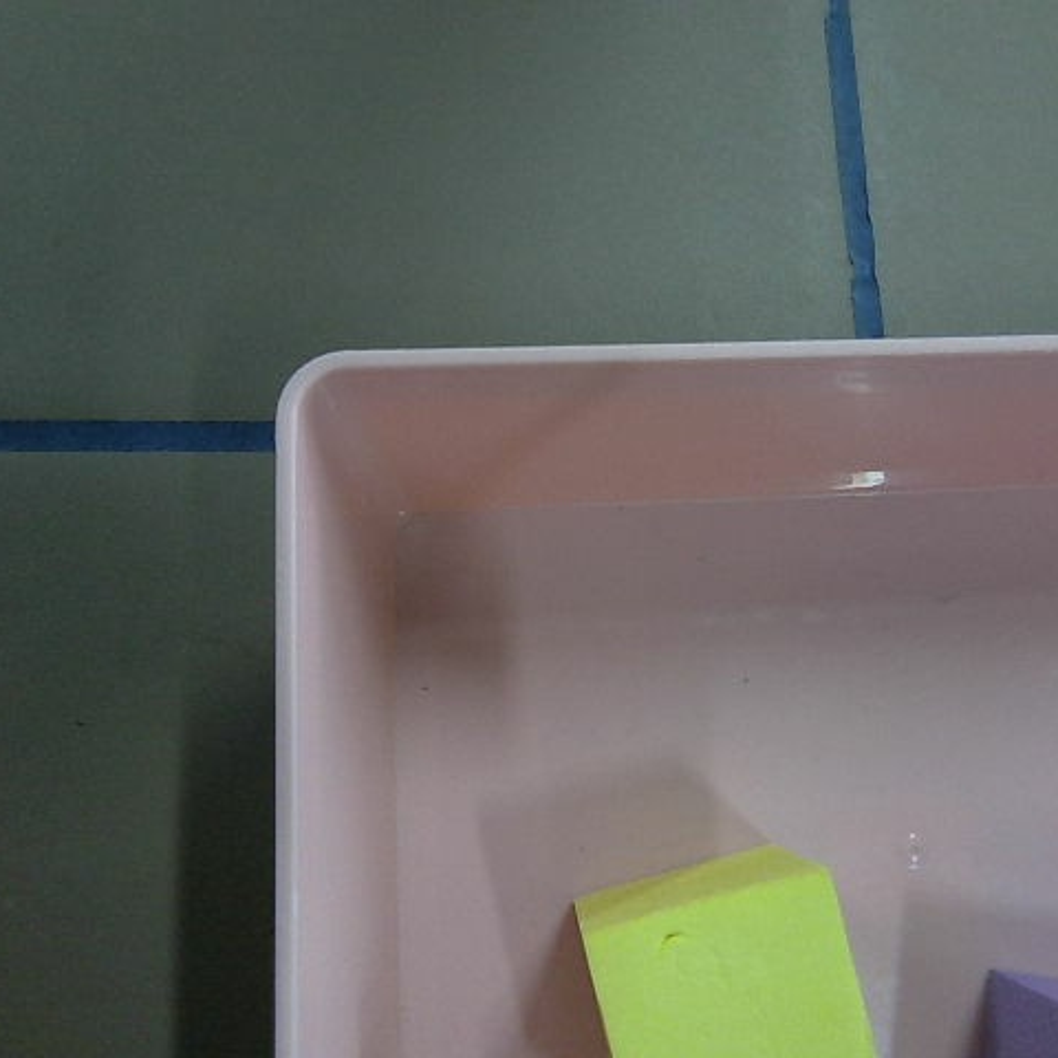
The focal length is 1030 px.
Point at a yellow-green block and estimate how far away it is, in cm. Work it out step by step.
Position in the image: (724, 959)
Edges: (599, 1006), (847, 944)
Span in the image = sqrt((847 - 599)^2 + (1006 - 944)^2) = 256 px
Physical span: about 6.0 cm
Distance from the camera = focal length * physical span / span in the image = 1030 * 6.0 / 256 = 24.1 cm
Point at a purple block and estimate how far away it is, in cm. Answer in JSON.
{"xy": [1037, 1015], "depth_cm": 27.6}
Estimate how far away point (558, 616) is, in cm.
31.5
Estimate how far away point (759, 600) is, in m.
0.32
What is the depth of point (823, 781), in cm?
31.1
